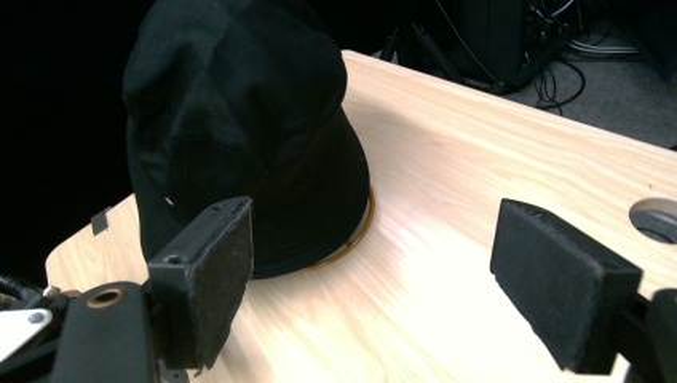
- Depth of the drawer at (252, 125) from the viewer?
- I don't see any drawer in this image.
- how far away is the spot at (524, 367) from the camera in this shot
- 0.259 metres
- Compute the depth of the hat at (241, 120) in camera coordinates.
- 0.215 metres
